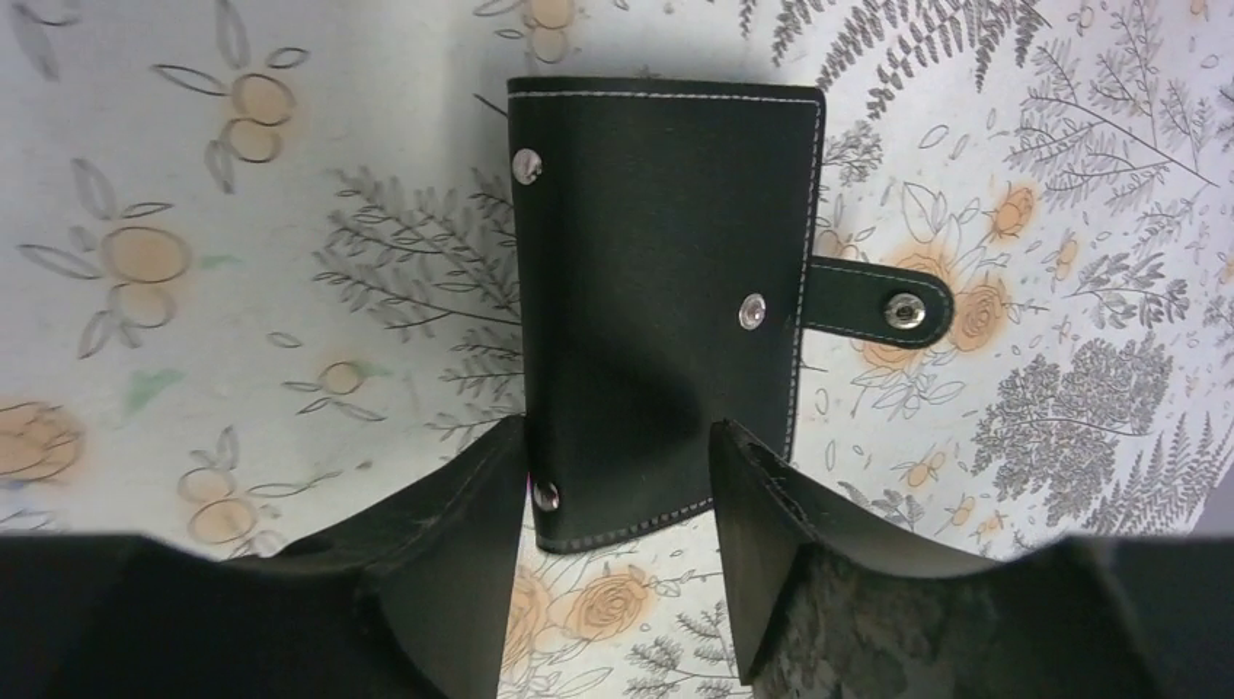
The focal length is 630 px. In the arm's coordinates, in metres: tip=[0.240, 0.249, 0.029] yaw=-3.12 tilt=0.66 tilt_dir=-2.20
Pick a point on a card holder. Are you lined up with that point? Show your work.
Card holder: at (674, 284)
Going straight down, the gripper lands at: (619, 434)
Gap right in the image ≈ 0.014 m
Gap up in the image ≈ 0.035 m
Image right, in the arm's axes = (cos(yaw), sin(yaw)) = (cos(-3.12), sin(-3.12)) = (-1.000, -0.022)
Image up, in the arm's axes = (-sin(yaw), cos(yaw)) = (0.022, -1.000)
Move = gap right × image right + gap up × image up = 0.014 × (-1.000, -0.022) + 0.035 × (0.022, -1.000) = (-0.013, -0.035) m
Goal = tip + move = (0.240, 0.249) + (-0.013, -0.035) = (0.227, 0.214) m
Distance to move = √((-0.013)² + (-0.035)²) = 0.037 m
Lined up (within 0.02 m)? 0.037 ≥ 0.02, so no
